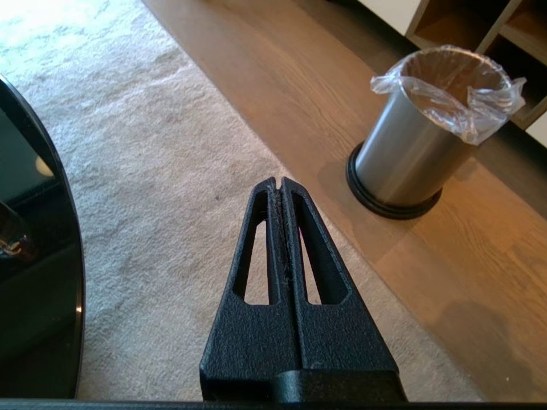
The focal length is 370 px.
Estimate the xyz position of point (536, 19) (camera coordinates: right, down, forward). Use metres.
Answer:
(0.550, -0.391, 0.830)

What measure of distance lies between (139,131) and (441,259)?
2.585 feet

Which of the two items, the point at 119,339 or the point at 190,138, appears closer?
the point at 119,339

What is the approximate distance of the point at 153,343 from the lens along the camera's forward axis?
705 mm

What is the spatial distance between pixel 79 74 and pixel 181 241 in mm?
604

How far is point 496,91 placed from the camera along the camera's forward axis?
675mm

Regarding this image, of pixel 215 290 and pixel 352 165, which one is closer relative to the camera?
pixel 215 290

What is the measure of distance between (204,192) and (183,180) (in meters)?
0.06

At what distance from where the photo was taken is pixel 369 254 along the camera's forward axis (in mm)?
845

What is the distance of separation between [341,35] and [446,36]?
32.6 centimetres

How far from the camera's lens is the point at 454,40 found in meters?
1.00

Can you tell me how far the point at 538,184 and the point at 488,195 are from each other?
0.470 ft

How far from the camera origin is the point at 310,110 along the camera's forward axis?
3.417ft

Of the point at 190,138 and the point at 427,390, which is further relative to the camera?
the point at 190,138

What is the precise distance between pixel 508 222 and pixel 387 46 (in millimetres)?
637

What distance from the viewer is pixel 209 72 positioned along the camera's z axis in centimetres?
107.6

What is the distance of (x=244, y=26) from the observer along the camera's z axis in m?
1.19

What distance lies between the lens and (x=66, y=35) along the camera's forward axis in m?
1.09

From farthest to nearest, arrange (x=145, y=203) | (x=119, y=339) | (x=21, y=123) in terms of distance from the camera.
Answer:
(x=145, y=203) > (x=119, y=339) > (x=21, y=123)

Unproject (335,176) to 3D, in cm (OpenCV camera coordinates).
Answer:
(15.1, -6.9, 93.9)

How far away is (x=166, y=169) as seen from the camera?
2.944 ft

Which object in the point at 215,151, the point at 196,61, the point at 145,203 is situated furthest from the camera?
the point at 196,61

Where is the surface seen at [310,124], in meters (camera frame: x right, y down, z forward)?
(0.097, -0.215, 1.015)
